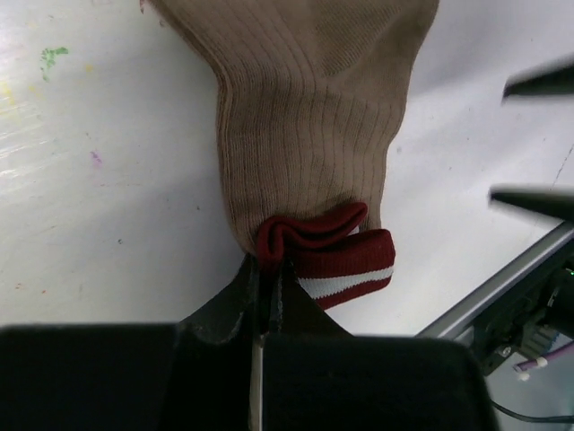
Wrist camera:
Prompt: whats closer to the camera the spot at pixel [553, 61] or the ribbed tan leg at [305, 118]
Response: the ribbed tan leg at [305, 118]

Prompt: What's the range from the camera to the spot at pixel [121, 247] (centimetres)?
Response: about 12.4 centimetres

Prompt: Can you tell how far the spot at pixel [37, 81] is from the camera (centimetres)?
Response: about 9.7 centimetres

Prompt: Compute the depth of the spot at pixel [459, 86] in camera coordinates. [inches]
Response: about 7.1 inches

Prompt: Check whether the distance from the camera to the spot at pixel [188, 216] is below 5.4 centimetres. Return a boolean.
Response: false

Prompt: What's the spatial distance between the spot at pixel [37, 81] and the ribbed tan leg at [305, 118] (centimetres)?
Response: about 8.6 centimetres

